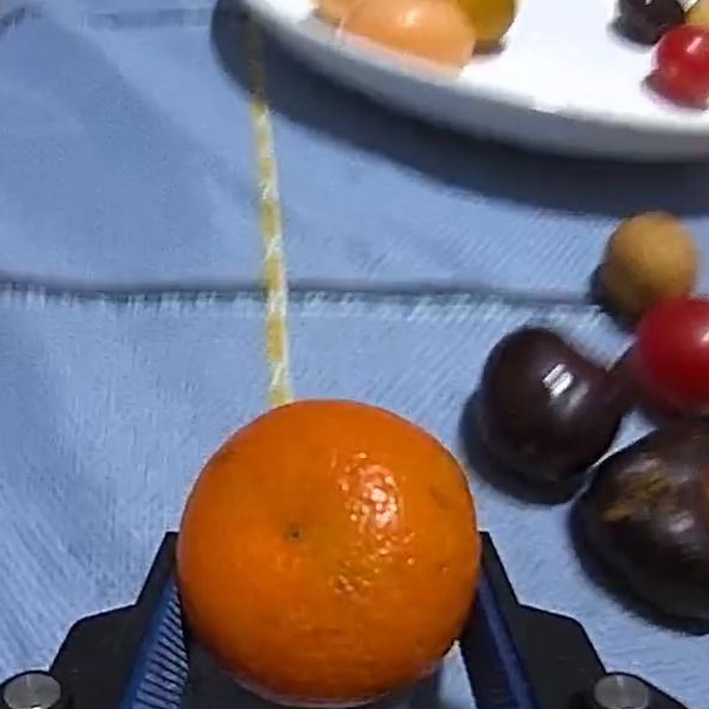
Hey, can you tell me if the large orange seen at <324, 554> is wider than 9 centimeters?
=> nope
Which direction, right or left, would a robot push the large orange seen at <324, 554> to get it to the blue cloth seen at <70, 417>?
=> left
quick depth q: does the blue cloth seen at <70, 417> need to go farther from the cam or closer to the cam to get to the large orange seen at <324, 554>?
=> closer
